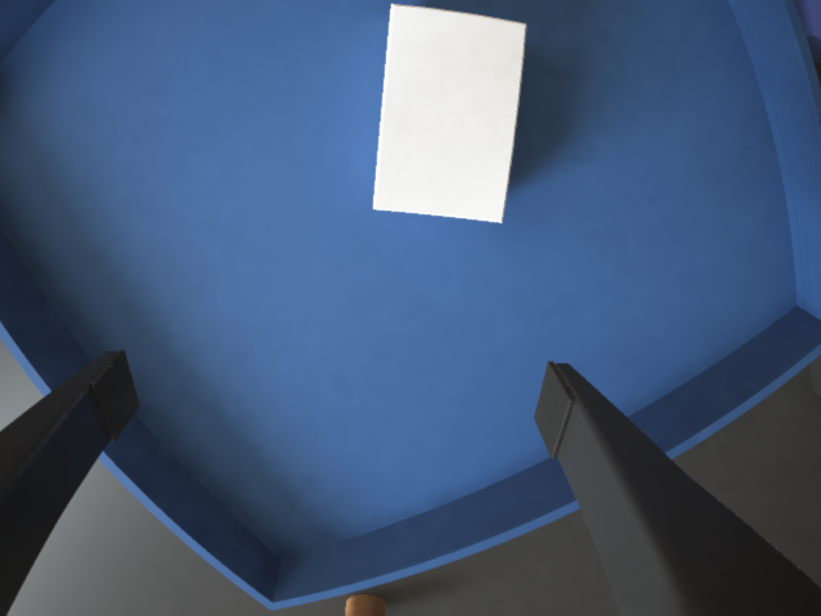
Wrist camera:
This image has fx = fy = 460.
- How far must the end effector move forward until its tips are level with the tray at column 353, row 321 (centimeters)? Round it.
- Estimated 6 cm.
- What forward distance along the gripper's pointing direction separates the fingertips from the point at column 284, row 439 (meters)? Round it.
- 0.06 m ahead.
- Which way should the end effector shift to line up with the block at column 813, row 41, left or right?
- Should be right.
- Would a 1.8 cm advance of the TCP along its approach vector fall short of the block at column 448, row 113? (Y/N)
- Y
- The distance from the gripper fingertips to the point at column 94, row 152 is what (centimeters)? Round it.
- 12 cm from the fingertips.
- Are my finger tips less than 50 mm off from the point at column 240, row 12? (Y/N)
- N
